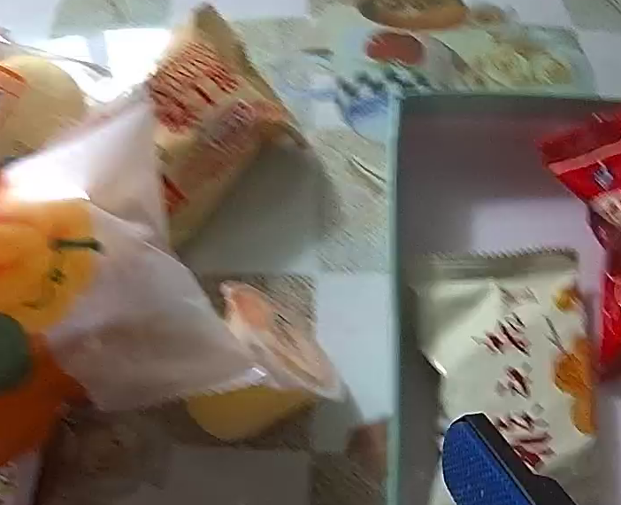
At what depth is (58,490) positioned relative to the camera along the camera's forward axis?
0.169 m

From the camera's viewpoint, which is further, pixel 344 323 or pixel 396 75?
pixel 396 75

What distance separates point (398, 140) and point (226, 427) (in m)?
0.110

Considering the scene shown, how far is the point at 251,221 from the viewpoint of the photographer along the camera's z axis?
0.675ft

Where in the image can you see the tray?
(389, 339)

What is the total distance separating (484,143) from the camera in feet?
0.667

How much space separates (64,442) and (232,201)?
0.366 feet

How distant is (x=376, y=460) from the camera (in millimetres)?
174

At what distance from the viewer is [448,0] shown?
24.6cm

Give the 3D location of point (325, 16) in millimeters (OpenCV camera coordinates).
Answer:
(10, -111, 243)

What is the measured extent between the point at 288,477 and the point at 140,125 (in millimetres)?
125

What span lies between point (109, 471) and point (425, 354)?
4.55 inches

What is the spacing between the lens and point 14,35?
251 mm

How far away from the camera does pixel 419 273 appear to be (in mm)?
179

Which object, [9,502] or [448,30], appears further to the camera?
[448,30]

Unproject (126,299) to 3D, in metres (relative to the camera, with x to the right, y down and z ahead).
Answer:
(-0.043, 0.011, 0.124)

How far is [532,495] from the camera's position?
81 mm

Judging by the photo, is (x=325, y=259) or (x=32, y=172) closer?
(x=32, y=172)
